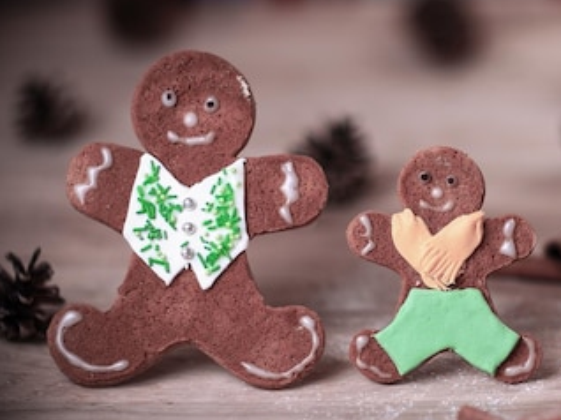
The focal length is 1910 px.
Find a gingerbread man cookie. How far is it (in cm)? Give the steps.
Location: (189, 235)
Opposite edges: (186, 341), (200, 55)
Size in the image = sqrt((200 - 186)^2 + (341 - 55)^2) = 286 px
Physical size: about 11.9 cm
Depth = focal length * physical size / size in the image = 1910 * 11.9 / 286 = 79.5 cm
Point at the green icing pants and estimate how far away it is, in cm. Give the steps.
Location: (447, 330)
Opposite edges: (380, 330), (517, 334)
Size in the image = sqrt((517 - 380)^2 + (334 - 330)^2) = 137 px
Physical size: about 5.7 cm
Depth = focal length * physical size / size in the image = 1910 * 5.7 / 137 = 79.5 cm
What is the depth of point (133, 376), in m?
0.791
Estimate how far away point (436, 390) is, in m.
0.781
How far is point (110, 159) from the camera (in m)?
0.793
